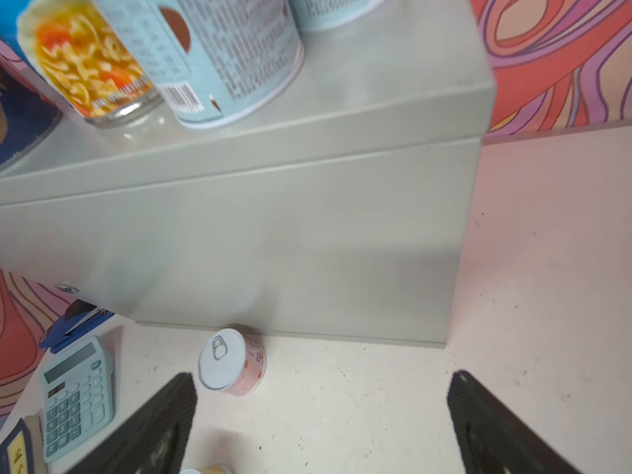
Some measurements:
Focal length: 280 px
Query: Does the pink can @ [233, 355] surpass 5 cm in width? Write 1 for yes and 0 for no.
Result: 1
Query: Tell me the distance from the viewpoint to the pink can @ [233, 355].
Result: About 38.3 cm
